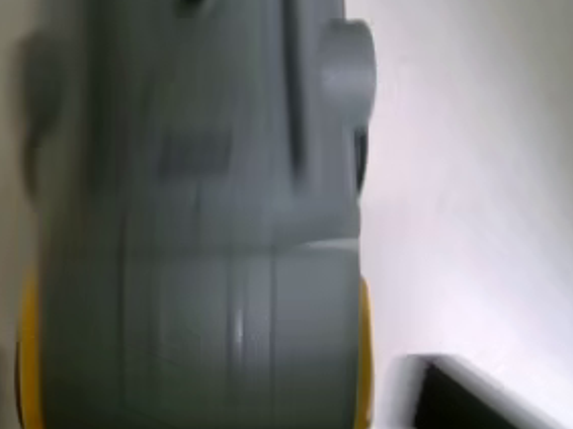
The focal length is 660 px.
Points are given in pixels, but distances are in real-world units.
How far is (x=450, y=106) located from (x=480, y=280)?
4.1cm

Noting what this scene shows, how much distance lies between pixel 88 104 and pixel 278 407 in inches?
1.74

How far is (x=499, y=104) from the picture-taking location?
164 millimetres

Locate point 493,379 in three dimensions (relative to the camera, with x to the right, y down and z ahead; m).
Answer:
(0.042, 0.034, 0.149)

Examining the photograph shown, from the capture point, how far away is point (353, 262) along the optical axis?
8.3cm

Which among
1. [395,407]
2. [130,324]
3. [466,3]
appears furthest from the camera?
[466,3]

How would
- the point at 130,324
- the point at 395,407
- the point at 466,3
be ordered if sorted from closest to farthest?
1. the point at 130,324
2. the point at 395,407
3. the point at 466,3

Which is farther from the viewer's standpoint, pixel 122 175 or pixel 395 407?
pixel 395 407

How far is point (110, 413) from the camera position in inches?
3.04

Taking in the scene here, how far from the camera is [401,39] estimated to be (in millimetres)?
164

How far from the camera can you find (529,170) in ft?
0.529

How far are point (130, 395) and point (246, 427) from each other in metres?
0.014

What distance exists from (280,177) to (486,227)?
90 mm

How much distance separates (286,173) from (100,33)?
0.100ft

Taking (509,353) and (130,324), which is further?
(509,353)

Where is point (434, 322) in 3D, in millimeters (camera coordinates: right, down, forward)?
(31, 23, 149)

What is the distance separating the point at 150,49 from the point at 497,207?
0.102 metres

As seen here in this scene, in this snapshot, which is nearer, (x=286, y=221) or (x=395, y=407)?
(x=286, y=221)

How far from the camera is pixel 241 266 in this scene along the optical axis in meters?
0.077

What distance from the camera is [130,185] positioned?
0.078 m

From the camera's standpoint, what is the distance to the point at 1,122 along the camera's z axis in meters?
0.144

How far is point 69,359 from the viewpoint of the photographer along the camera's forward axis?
77mm

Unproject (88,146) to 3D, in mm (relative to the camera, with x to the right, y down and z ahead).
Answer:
(-25, -9, 80)
